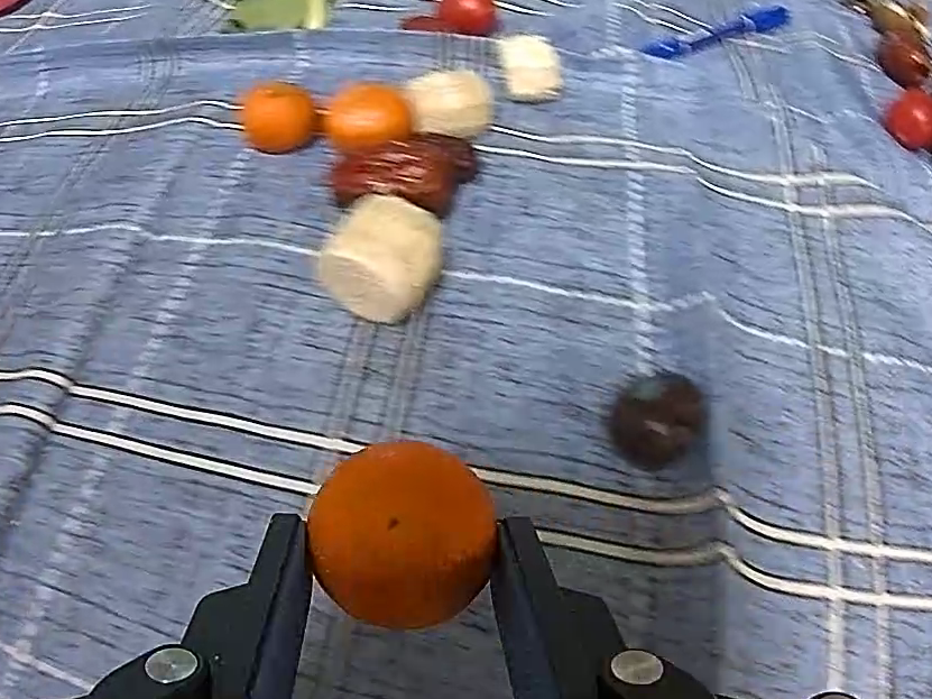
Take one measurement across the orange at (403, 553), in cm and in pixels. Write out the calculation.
Actual size ≈ 3.2 cm
Endpoints: (395, 441), (410, 631)
Apparent size = √((410 − 395)² + (631 − 441)²) = 191 px
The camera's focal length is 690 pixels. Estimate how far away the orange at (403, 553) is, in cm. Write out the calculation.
Distance = focal length × actual size ÷ apparent size = 690 × 3.2 ÷ 191 = 11.6 cm
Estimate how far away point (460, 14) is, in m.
0.313
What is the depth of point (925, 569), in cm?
14.8
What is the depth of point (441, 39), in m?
0.303
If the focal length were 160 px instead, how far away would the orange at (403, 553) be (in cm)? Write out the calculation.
Distance = focal length × actual size ÷ apparent size = 160 × 3.2 ÷ 191 = 2.7 cm
